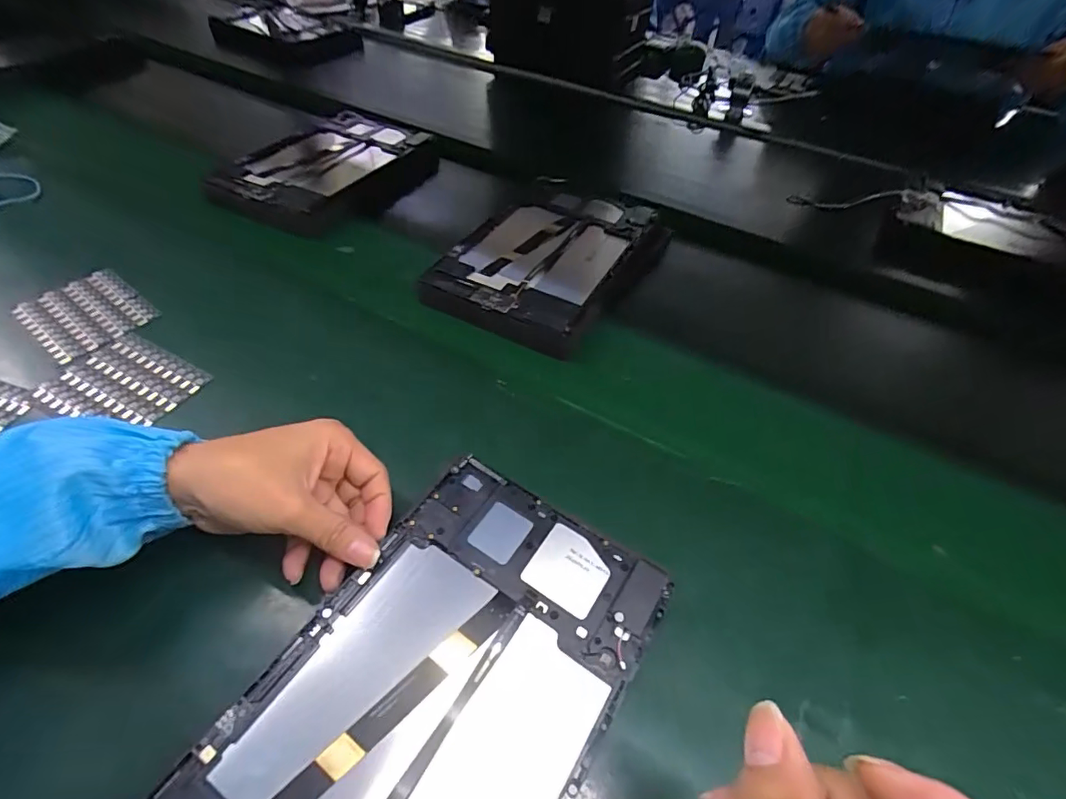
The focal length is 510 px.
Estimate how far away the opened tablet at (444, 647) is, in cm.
24.3
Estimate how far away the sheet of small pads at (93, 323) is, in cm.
43.7
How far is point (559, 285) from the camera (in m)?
0.492
